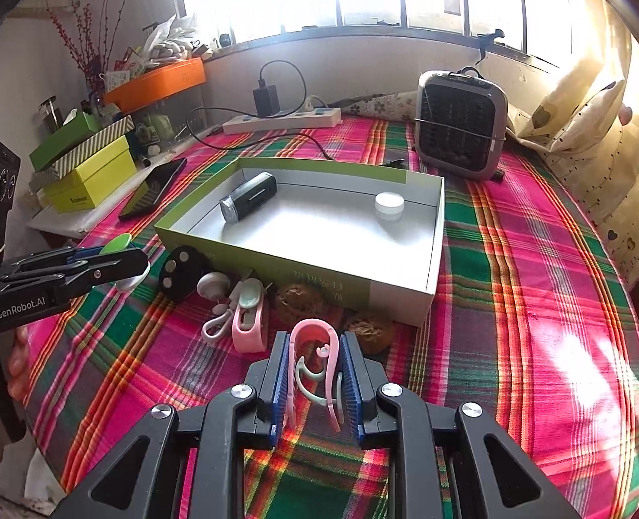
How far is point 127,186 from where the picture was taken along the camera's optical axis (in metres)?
0.429

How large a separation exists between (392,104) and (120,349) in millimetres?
579

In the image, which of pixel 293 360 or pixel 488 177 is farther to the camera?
pixel 488 177

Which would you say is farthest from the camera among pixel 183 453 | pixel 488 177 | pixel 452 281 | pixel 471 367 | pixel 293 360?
pixel 488 177

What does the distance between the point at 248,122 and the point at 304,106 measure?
12.3 cm

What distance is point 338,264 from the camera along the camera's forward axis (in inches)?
8.13

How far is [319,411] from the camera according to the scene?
0.428 ft

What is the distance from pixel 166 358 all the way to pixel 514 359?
0.794ft

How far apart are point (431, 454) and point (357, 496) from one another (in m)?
0.083

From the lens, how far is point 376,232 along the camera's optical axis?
229 mm

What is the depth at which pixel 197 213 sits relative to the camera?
26.6 centimetres

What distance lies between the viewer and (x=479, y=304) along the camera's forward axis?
16.8 centimetres

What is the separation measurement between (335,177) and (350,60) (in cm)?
40.4

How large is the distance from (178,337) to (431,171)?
0.334 meters

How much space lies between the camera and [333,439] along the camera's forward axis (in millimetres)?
118

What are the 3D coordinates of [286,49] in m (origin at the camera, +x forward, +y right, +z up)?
(0.479, -0.072, 0.494)

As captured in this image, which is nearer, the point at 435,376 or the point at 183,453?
the point at 183,453

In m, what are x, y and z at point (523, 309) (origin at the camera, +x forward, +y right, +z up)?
(0.158, 0.157, -0.036)

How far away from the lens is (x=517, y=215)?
23.9 cm

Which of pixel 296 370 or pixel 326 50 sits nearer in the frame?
pixel 296 370

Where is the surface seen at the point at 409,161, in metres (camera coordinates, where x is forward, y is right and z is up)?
(0.335, 0.124, 0.136)

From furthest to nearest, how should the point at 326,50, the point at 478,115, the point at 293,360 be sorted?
the point at 326,50, the point at 478,115, the point at 293,360

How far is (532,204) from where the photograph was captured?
0.255 metres
